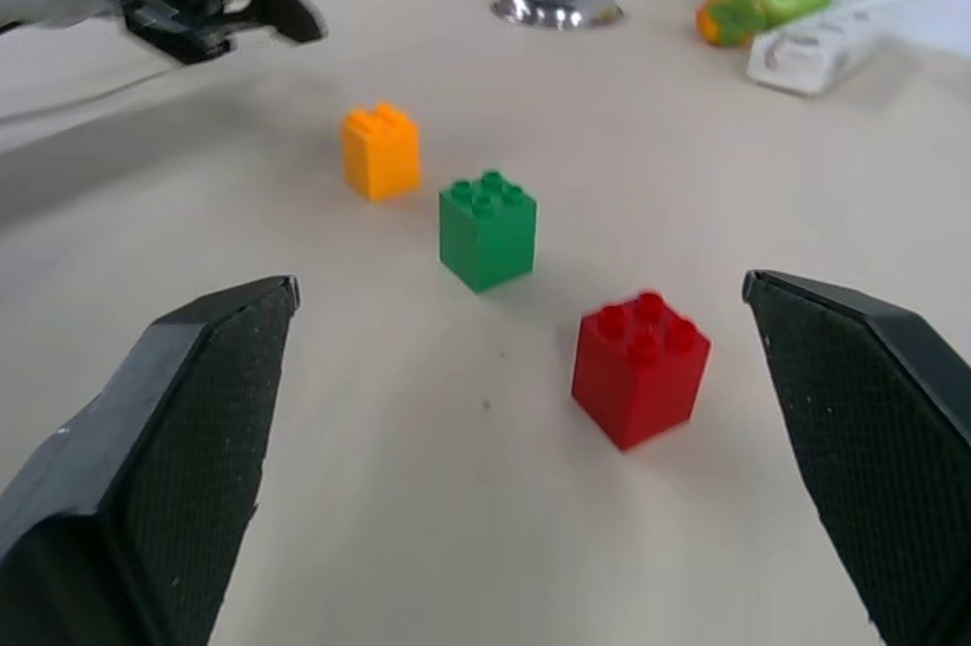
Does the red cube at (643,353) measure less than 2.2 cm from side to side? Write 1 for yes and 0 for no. 0
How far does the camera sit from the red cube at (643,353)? 21.5 cm, roughly.
